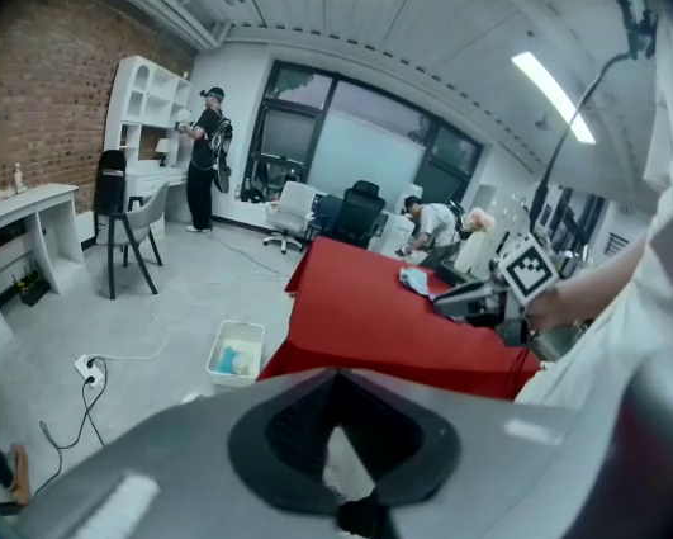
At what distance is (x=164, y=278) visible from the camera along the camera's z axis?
128.0 centimetres

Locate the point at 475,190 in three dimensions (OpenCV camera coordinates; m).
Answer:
(2.399, -1.371, 2.775)

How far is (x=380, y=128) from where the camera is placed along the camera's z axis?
2.556 metres

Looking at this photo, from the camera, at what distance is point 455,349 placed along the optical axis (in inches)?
15.53

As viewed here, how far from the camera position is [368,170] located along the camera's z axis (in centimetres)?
282.2

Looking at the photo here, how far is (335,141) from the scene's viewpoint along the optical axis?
2.615 meters

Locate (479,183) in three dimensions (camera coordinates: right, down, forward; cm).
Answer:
(244.2, -149.0, 269.8)

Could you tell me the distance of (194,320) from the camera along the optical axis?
108.5 cm

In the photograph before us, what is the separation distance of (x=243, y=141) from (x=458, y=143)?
3405 mm

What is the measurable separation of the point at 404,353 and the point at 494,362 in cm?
29.9

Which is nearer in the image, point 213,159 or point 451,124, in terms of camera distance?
point 213,159

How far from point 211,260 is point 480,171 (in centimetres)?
419.3

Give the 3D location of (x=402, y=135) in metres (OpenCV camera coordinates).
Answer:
(1.039, -2.129, 2.610)

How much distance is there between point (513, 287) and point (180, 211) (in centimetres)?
322.7

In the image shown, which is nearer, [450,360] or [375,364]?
[375,364]

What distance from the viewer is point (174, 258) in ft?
5.091

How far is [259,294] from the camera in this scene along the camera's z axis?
1.553 m

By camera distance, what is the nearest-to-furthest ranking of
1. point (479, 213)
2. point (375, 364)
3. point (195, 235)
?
point (375, 364)
point (479, 213)
point (195, 235)

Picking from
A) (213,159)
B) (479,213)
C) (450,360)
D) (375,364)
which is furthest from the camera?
(213,159)

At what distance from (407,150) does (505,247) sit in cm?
239.1

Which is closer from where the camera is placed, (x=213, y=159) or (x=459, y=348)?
(x=459, y=348)

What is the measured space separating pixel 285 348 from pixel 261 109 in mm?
3324

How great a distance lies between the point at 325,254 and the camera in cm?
65.5
